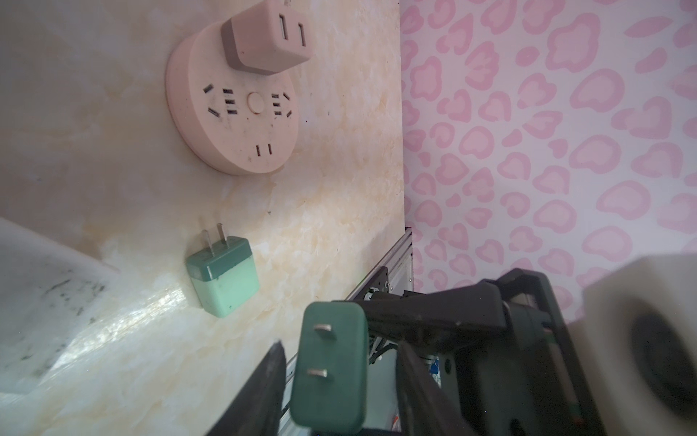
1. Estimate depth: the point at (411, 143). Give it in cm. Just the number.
62.5
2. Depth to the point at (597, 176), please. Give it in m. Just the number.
0.470
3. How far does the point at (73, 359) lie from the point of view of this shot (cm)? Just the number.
13.1
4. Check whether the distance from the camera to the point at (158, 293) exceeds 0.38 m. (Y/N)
N.
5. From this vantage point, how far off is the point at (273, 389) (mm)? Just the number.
77
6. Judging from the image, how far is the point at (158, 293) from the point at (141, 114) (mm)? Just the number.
108
